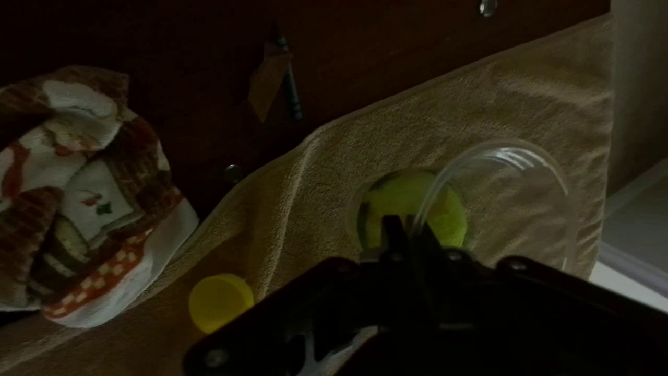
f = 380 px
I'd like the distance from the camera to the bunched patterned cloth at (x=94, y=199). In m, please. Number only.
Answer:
0.265
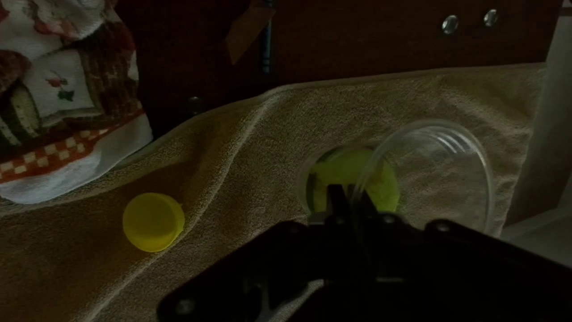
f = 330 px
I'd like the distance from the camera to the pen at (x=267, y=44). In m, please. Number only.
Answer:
0.334
